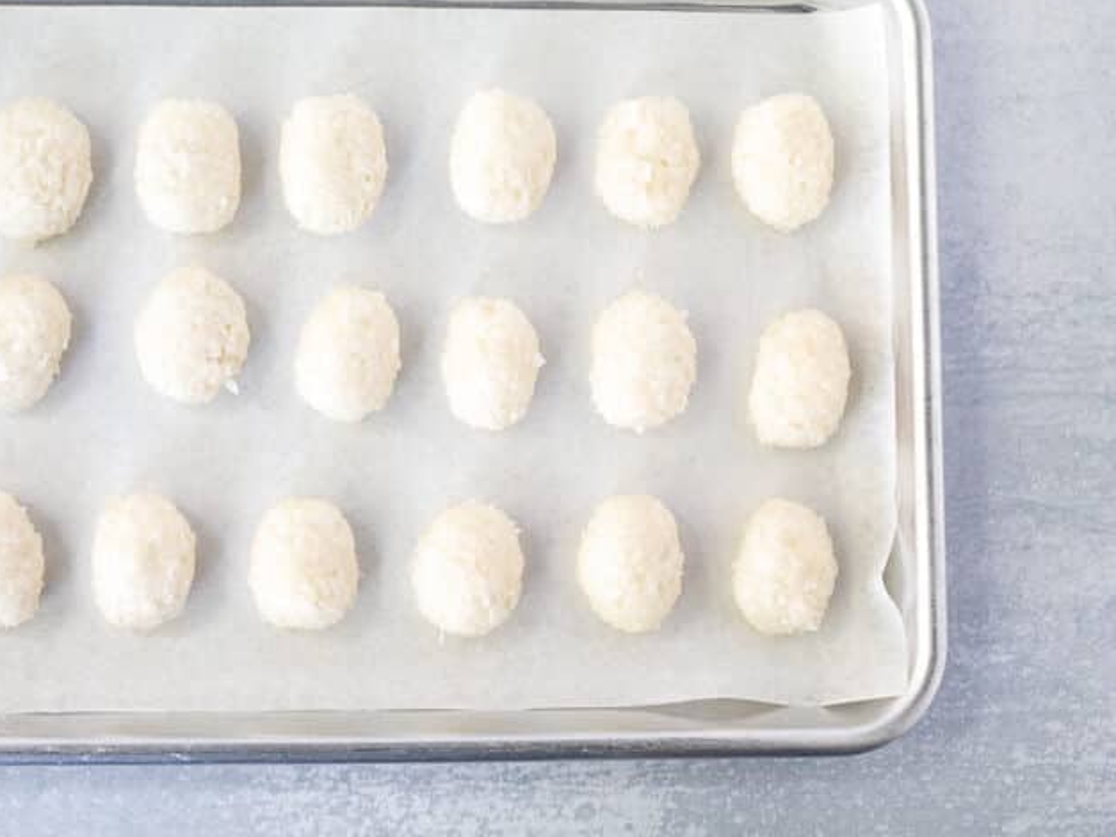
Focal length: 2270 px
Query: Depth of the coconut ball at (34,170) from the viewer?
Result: Its depth is about 66.4 cm.
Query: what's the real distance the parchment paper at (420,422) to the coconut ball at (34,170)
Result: Close to 13.8 cm.
